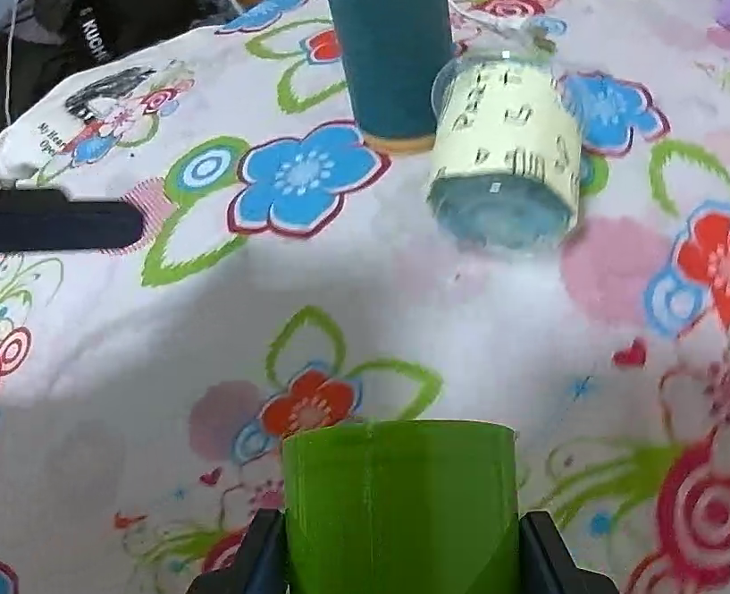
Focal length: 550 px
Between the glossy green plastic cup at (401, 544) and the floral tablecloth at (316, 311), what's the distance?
My estimate is 16.4 cm.

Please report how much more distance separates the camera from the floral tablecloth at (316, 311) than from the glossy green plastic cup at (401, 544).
15.7 cm, approximately.

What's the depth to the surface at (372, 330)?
It's 23.5 cm away.

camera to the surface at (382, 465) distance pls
Roughly 9.5 cm from the viewpoint.

